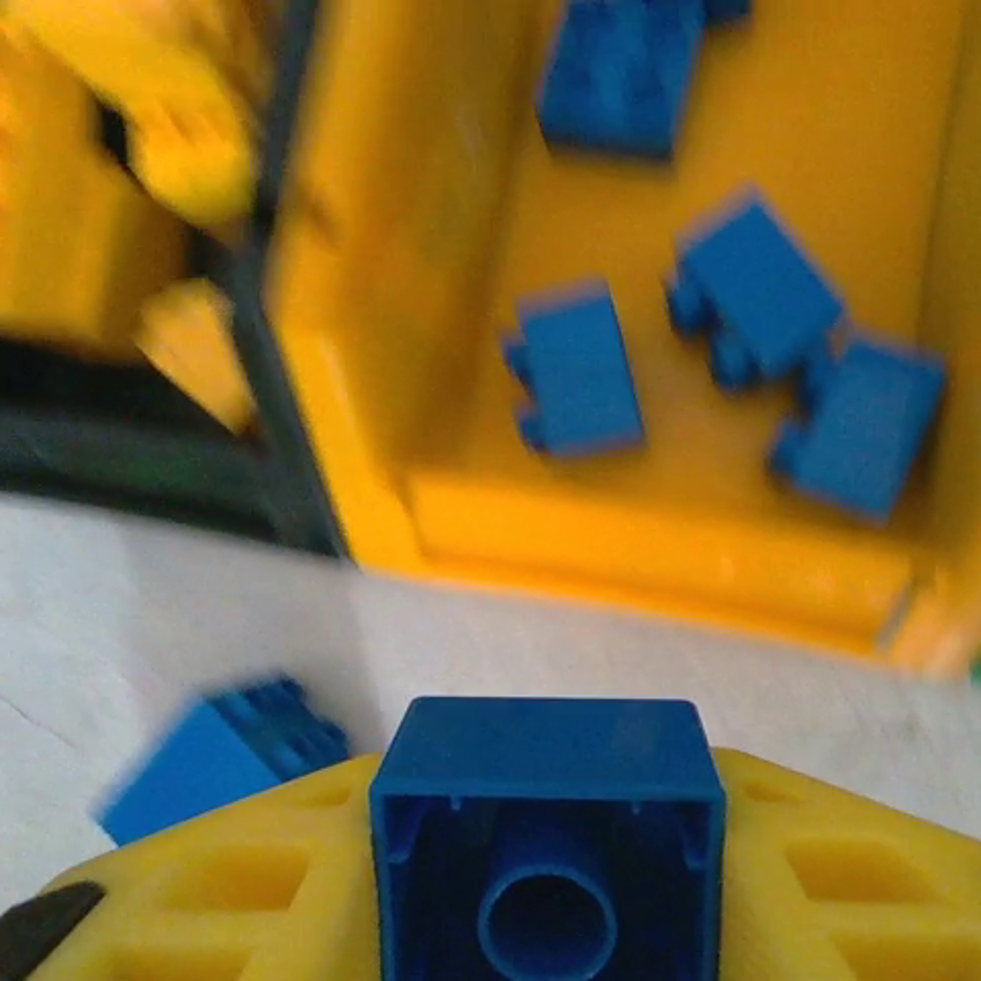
[request] Should a planner that only sees the right half of the picture be able to grasp the yellow-orange bin at x=646, y=546?
[reply] yes
[request] If the yellow-orange bin at x=646, y=546 is the target, which direction of camera turn would worsen the aim, left or right?
[reply] left
